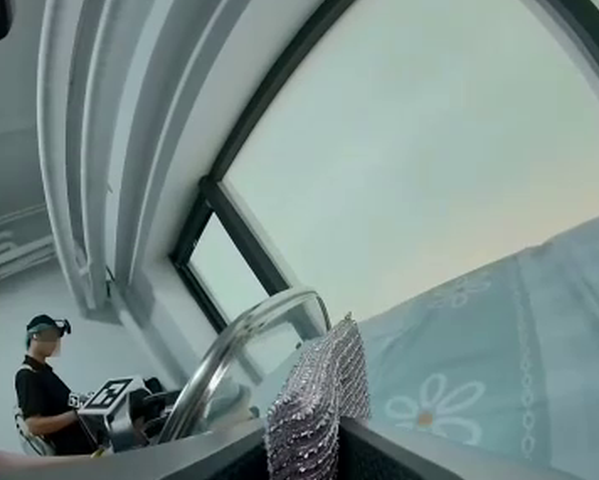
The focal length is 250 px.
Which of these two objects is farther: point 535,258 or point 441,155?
point 441,155

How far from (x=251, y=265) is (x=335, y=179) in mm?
708

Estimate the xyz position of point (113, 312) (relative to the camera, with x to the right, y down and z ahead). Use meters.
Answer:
(-2.139, 0.733, 2.468)

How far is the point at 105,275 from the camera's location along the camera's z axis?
2023 mm

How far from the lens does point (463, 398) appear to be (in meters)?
0.221

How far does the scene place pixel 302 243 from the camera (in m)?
1.325

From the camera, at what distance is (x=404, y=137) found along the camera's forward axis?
0.882 m

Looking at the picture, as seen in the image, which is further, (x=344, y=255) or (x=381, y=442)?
(x=344, y=255)

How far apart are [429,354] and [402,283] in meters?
0.709

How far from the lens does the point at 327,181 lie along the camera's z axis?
3.718ft

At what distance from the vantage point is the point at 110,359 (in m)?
2.204

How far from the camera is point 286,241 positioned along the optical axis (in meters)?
1.388

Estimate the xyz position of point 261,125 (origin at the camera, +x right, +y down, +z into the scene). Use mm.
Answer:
(-191, -582, 1272)

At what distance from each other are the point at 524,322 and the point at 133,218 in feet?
7.104

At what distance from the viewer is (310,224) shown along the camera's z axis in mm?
1257

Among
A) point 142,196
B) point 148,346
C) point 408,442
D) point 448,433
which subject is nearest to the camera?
point 408,442

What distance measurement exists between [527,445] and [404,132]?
961 mm

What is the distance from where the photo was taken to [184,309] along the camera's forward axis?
1999 millimetres

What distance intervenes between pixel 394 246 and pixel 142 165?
1465 mm

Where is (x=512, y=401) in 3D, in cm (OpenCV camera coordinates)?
(21.4, 15.0, 17.0)

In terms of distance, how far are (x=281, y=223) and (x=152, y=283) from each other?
53.16 inches

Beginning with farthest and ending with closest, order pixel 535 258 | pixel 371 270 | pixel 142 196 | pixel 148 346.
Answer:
1. pixel 148 346
2. pixel 142 196
3. pixel 371 270
4. pixel 535 258

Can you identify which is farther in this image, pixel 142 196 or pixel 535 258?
pixel 142 196
